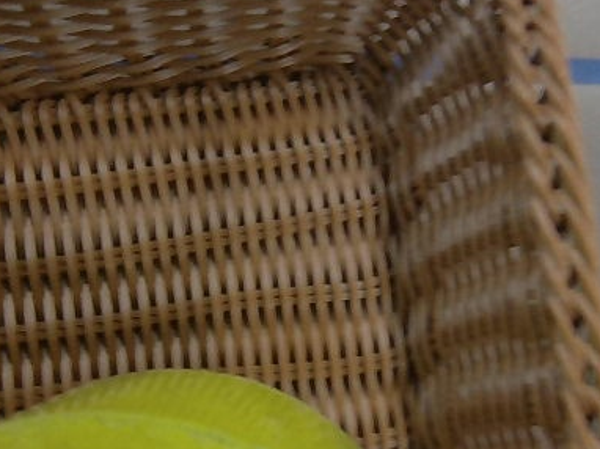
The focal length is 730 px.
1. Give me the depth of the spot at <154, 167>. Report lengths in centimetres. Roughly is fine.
22 centimetres.
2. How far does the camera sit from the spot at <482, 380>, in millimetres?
196 millimetres.
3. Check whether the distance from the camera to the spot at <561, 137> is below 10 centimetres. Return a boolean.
False
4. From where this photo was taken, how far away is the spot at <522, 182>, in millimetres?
183 millimetres.
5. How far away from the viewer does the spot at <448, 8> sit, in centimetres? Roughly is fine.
20 centimetres.
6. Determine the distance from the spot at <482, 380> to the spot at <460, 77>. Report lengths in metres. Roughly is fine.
0.08 metres.
